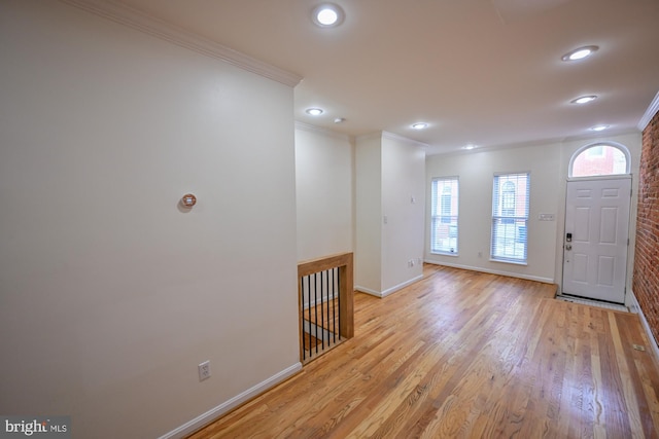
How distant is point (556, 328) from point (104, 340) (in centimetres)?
429

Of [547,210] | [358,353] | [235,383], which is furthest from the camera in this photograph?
[547,210]

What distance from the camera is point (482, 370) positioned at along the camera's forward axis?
2357 mm

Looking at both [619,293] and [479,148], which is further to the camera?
[479,148]

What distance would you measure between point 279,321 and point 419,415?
48.7 inches

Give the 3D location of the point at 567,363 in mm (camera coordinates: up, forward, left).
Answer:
(-1337, 2441, -2212)

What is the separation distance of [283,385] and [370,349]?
0.97 m

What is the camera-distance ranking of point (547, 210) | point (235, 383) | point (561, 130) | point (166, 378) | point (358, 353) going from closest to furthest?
1. point (166, 378)
2. point (235, 383)
3. point (358, 353)
4. point (561, 130)
5. point (547, 210)

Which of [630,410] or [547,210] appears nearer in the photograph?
[630,410]

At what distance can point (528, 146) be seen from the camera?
4910 millimetres

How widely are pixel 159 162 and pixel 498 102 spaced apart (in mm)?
3200

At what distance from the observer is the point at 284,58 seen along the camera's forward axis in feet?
6.31

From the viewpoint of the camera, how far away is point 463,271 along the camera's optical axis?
565 centimetres

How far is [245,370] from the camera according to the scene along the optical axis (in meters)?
2.00

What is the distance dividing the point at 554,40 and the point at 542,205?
4.06 metres

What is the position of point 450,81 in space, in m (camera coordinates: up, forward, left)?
(1.21, 2.30, -1.06)

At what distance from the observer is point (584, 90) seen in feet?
8.15

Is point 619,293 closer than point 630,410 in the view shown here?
No

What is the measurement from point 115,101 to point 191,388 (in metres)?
1.79

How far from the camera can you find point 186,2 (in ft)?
4.56

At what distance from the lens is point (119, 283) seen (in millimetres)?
1453

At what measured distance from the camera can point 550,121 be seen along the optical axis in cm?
350

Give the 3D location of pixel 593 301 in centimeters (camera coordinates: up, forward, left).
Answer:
(-136, 436, -437)
